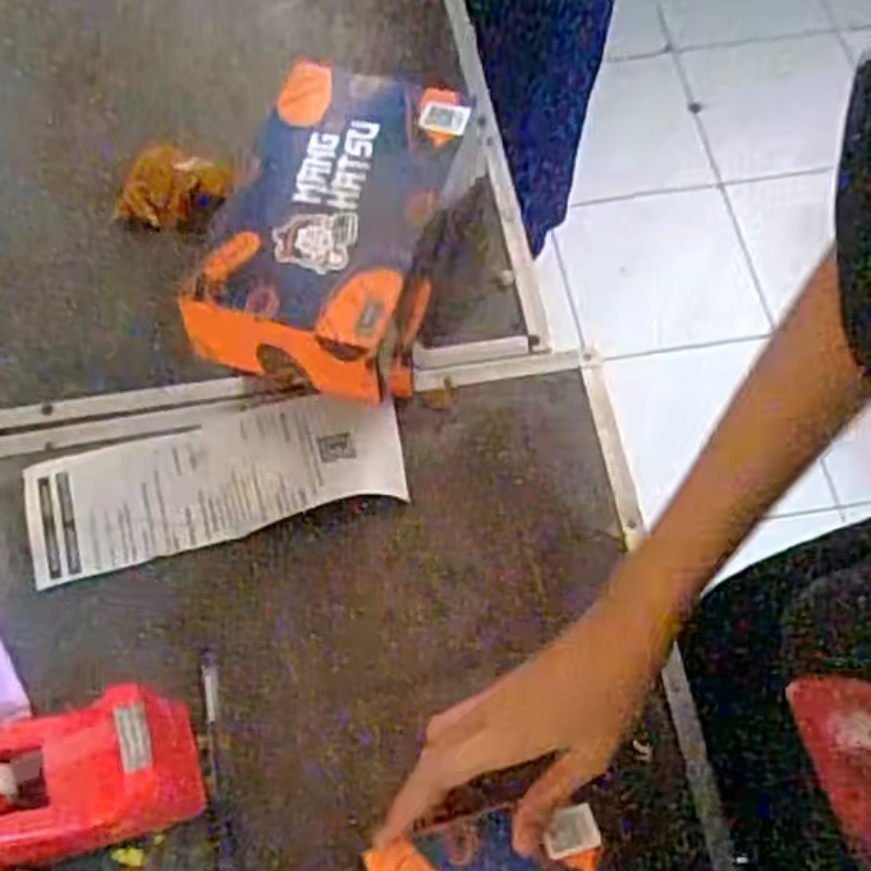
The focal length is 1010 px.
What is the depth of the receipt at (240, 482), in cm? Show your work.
Edge pixels: (26, 528), (400, 432)
True size ≈ 22.5 cm
Size in the image = √((400 - 26)² + (528 - 432)²) = 386 px
Depth = focal length × true size / size in the image = 1010 × 22.5 / 386 = 58.9 cm
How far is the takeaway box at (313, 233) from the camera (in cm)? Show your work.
Edge pixels: (383, 76), (281, 387)
True size ≈ 18.1 cm
Size in the image = √((383 - 281)² + (387 - 76)²) = 327 px
Depth = focal length × true size / size in the image = 1010 × 18.1 / 327 = 55.9 cm
